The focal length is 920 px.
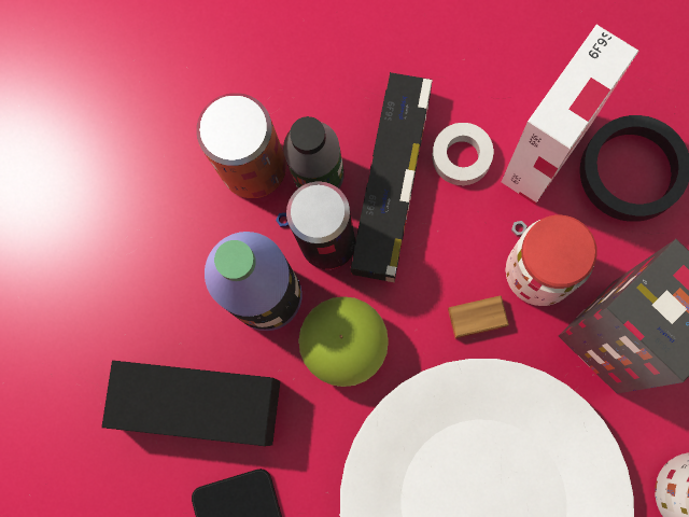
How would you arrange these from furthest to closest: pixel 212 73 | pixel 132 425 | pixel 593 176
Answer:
1. pixel 212 73
2. pixel 593 176
3. pixel 132 425

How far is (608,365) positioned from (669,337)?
0.449 ft

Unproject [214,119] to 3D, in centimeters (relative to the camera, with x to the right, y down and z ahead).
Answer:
(-11.2, -12.1, 79.6)

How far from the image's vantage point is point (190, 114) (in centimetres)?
92.7

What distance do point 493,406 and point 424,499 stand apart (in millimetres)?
106

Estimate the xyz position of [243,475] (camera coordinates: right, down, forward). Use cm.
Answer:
(-9.3, 20.0, 85.1)

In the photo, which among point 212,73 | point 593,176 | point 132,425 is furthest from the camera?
point 212,73

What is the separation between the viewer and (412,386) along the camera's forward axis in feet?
2.77

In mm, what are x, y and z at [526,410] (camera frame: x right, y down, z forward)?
(168, 140, 848)

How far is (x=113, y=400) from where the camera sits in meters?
0.82

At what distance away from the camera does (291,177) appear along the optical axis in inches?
35.83

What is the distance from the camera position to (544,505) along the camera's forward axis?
837 mm

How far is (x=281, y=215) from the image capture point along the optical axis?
0.90m

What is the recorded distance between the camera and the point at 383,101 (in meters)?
0.88

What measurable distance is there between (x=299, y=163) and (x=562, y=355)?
0.30 m

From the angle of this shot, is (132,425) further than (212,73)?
No

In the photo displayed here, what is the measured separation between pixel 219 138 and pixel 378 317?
21.1 centimetres

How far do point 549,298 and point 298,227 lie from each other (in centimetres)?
23.7

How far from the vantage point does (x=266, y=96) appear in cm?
92.7

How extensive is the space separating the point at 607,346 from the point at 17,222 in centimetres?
57.4

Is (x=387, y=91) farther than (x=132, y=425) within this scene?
Yes

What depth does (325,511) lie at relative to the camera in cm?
84.9
